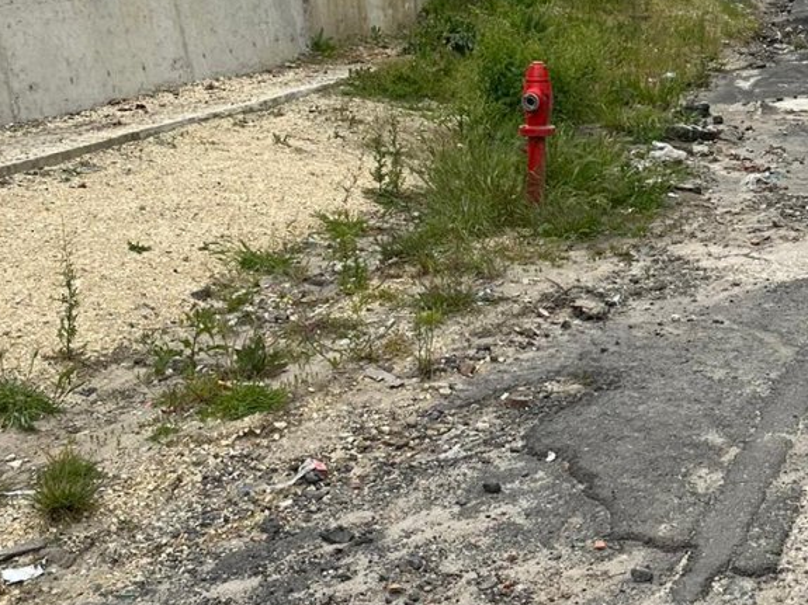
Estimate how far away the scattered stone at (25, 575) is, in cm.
339.7
